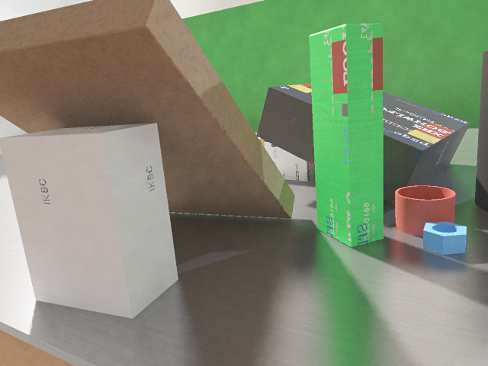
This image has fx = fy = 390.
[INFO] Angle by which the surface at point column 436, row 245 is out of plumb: 0 deg
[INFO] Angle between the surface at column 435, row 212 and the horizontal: 89 deg
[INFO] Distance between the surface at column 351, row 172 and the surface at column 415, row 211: 2 inches
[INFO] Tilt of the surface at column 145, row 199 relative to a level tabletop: 90 deg
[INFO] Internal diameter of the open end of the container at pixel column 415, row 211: 1 inch
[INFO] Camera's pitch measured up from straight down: 77 deg
